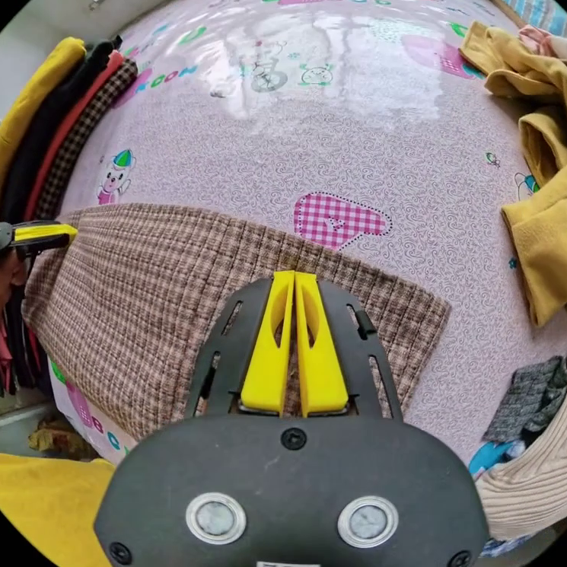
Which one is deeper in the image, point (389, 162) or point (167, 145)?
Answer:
point (167, 145)
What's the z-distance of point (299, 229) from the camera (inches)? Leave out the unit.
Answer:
8.7
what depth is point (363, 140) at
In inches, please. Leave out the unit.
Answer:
8.2
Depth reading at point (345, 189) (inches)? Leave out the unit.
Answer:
8.4
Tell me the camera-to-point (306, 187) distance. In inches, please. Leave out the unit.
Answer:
8.7
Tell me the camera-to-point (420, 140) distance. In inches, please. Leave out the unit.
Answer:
7.5
